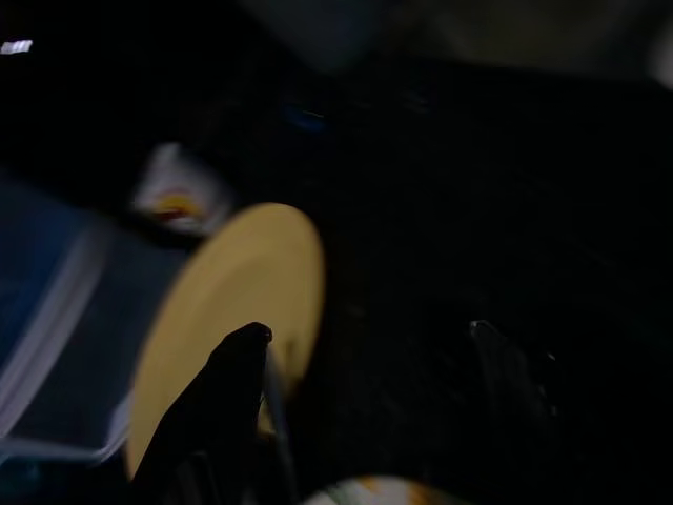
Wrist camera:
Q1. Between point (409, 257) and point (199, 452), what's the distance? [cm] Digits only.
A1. 18.1

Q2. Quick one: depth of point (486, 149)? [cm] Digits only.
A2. 23.2

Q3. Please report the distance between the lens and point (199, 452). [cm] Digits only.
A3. 6.9

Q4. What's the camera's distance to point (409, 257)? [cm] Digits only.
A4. 23.6

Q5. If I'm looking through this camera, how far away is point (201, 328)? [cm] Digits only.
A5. 36.3

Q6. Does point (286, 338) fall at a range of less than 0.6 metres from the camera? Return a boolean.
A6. True

